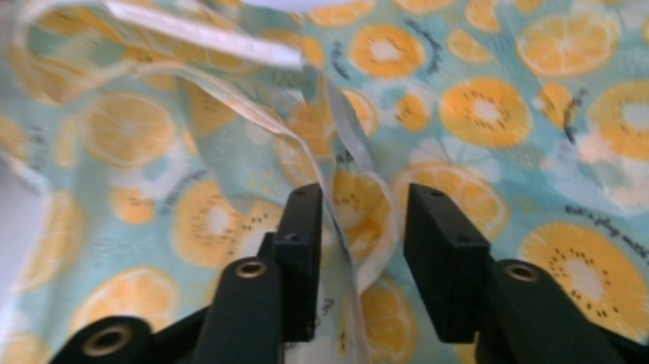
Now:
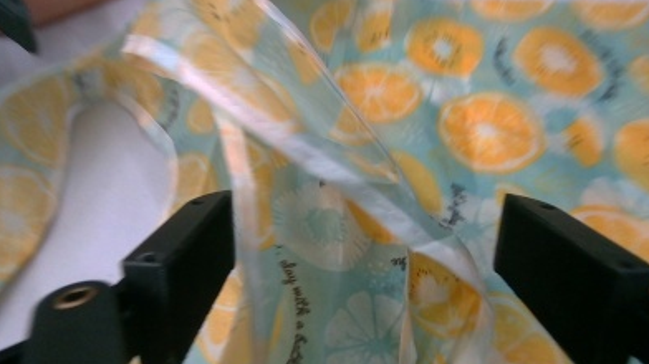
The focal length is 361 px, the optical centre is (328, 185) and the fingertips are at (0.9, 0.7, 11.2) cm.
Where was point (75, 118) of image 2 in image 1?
out of view
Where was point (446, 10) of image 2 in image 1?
[290, 21]
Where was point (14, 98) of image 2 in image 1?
out of view
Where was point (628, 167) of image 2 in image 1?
[449, 125]
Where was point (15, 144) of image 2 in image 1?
out of view
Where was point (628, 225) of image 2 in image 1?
[451, 175]
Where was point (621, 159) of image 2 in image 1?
[443, 119]
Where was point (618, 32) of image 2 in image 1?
[433, 13]
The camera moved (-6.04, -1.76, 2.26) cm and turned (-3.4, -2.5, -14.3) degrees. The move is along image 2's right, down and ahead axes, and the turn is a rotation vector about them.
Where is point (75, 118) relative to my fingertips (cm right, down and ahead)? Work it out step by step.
Same point in image 1: out of view, so can't triangulate
Estimated depth ≈ 20.2 cm
Right of the camera ≈ -14.3 cm
Down from the camera ≈ -3.8 cm
Offset = (right, down, depth) − fingertips = (-14.3, -3.8, 20.2) − (0.9, 0.7, 11.2) = (-15.2, -4.5, 9.0) cm
Is that point where the fingertips would close? no
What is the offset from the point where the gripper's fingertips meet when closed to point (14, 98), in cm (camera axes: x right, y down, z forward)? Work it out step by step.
Same point in image 1: out of view, so can't triangulate
Estimated depth ≈ 17.9 cm
Right of the camera ≈ -15.8 cm
Down from the camera ≈ -4.3 cm
Offset = (right, down, depth) − fingertips = (-15.8, -4.3, 17.9) − (0.9, 0.7, 11.2) = (-16.7, -5.0, 6.7) cm
Is that point where the fingertips would close? no
